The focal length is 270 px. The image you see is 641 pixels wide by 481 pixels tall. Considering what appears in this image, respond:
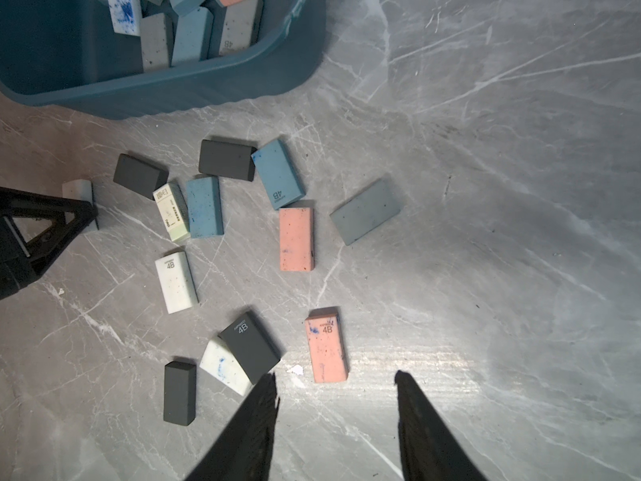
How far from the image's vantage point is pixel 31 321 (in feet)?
0.966

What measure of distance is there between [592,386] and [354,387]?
153 mm

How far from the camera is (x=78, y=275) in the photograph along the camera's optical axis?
0.275 metres

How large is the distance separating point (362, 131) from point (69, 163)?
0.282m

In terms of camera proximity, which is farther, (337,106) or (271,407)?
(337,106)

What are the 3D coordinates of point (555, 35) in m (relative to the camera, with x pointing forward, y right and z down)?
(0.159, 0.149, -0.121)

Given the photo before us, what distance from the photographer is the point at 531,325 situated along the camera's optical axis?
17.0cm

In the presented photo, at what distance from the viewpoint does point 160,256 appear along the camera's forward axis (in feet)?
0.815

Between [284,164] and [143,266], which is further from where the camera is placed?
[143,266]

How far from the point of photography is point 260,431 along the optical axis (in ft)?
0.259

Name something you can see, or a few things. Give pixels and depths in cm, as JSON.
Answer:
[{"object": "pink rectangular eraser", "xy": [325, 345], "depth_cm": 20.0}]

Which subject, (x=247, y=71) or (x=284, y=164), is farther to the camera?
(x=284, y=164)

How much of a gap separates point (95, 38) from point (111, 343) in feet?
0.852

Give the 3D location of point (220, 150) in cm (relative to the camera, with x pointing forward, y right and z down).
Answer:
(21.6, -7.8, -6.6)

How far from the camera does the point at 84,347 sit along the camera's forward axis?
0.276 meters

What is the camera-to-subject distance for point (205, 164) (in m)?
0.220

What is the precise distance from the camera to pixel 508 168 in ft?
0.556

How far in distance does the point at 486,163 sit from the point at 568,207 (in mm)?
55
